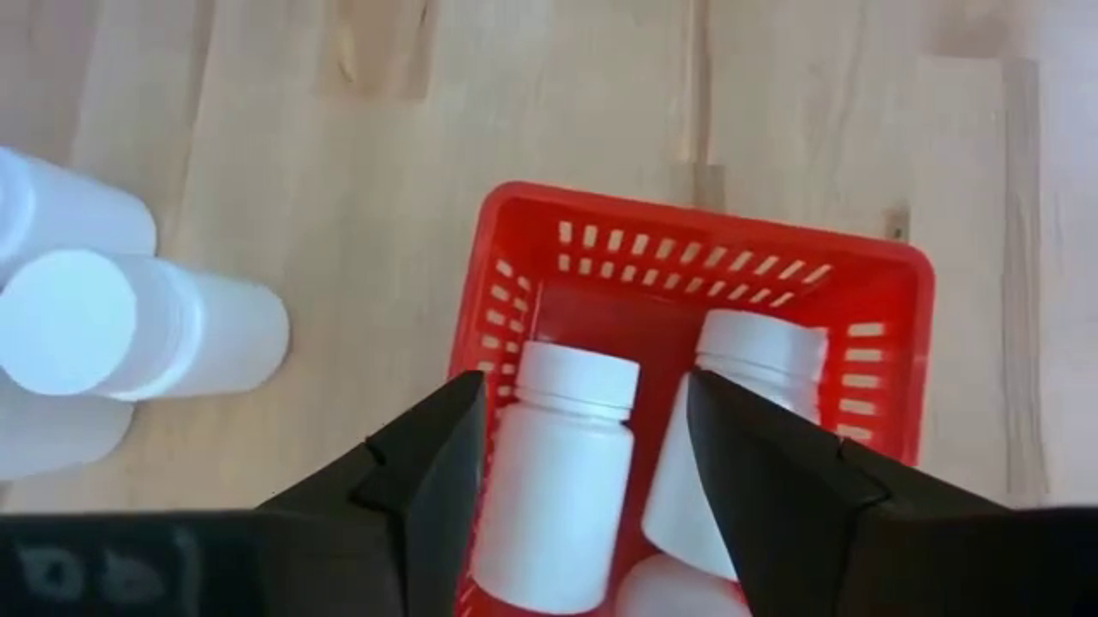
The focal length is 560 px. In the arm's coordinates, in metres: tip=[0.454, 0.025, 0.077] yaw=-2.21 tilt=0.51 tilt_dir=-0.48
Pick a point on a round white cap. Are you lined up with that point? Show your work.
Round white cap: pixel (580, 376)
Going straight down, the gripper lands at: (599, 394)
Offset right in the picture ~ -0.005 m
Offset up in the picture ~ 0.005 m
Picture right, in the arm's axes = (cos(yaw), sin(yaw)) = (cos(-2.21), sin(-2.21)) = (-0.597, -0.803)
Picture up, in the arm's axes = (-sin(yaw), cos(yaw)) = (0.803, -0.597)
Move = offset right * picture right + offset up * picture up = -0.005 * (-0.597, -0.803) + 0.005 * (0.803, -0.597) = (0.007, 0.001) m
Goal = tip + move = (0.454, 0.025) + (0.007, 0.001) = (0.461, 0.026) m
Length of the move = sqrt(0.007**2 + 0.001**2) = 0.007 m
Lined up (within 0.02 m)? 0.007 < 0.02, so yes
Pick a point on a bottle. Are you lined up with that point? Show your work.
Bottle: pixel (558, 473)
Going straight down, the gripper lands at: (599, 394)
Offset right in the picture ~ -0.012 m
Offset up in the picture ~ -0.021 m
Picture right, in the arm's axes = (cos(yaw), sin(yaw)) = (cos(-2.21), sin(-2.21)) = (-0.597, -0.803)
Picture up, in the arm's axes = (-sin(yaw), cos(yaw)) = (0.803, -0.597)
Move = offset right * picture right + offset up * picture up = -0.012 * (-0.597, -0.803) + (-0.021) * (0.803, -0.597) = (-0.010, 0.022) m
Goal = tip + move = (0.454, 0.025) + (-0.010, 0.022) = (0.444, 0.047) m
Length of the move = sqrt((-0.010)**2 + 0.022**2) = 0.024 m
Lined up (within 0.02 m)? 0.024 >= 0.02, so no
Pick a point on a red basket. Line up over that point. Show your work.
Red basket: pixel (604, 271)
Going straight down, the gripper lands at: (599, 394)
Offset right in the picture ~ 0.001 m
Offset up in the picture ~ 0.038 m
Picture right, in the arm's axes = (cos(yaw), sin(yaw)) = (cos(-2.21), sin(-2.21)) = (-0.597, -0.803)
Picture up, in the arm's axes = (-sin(yaw), cos(yaw)) = (0.803, -0.597)
Move = offset right * picture right + offset up * picture up = 0.001 * (-0.597, -0.803) + 0.038 * (0.803, -0.597) = (0.030, -0.023) m
Goal = tip + move = (0.454, 0.025) + (0.030, -0.023) = (0.484, 0.002) m
Length of the move = sqrt(0.030**2 + (-0.023)**2) = 0.038 m
Lined up to begin with (within 0.02 m)? 0.038 >= 0.02, so no
